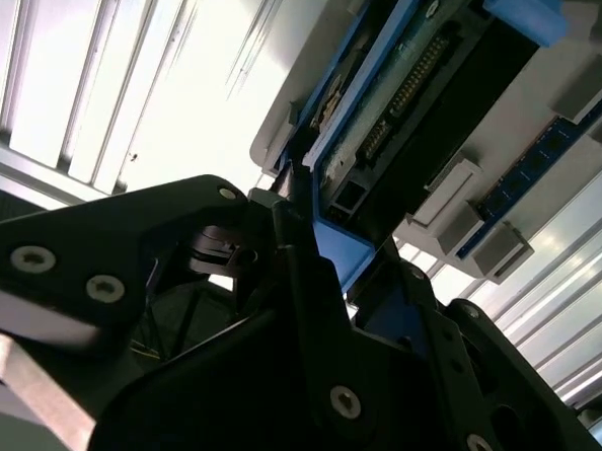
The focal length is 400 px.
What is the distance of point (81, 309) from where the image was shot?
60 mm

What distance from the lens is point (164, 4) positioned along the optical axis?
0.228 metres

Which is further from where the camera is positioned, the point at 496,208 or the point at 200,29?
the point at 496,208

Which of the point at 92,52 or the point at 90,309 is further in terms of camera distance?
the point at 92,52

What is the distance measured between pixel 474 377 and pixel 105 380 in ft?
0.231

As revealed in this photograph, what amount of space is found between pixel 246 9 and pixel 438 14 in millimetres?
156

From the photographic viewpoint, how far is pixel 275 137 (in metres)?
0.253

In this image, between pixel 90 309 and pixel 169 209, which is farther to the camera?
pixel 169 209

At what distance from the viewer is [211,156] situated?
0.276 meters

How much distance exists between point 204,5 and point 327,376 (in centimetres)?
22.9

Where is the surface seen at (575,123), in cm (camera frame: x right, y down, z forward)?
(15.7, -5.8, 22.6)

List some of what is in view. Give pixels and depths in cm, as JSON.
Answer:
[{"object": "disk", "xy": [406, 99], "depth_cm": 10.8}]

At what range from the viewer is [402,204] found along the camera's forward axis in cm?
11.5

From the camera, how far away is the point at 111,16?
23.2cm

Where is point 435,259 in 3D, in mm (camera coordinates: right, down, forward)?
(106, 27, 316)

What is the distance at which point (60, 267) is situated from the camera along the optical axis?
65 millimetres

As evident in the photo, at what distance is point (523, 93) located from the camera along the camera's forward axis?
9.48 inches

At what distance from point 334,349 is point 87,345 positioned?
40 millimetres
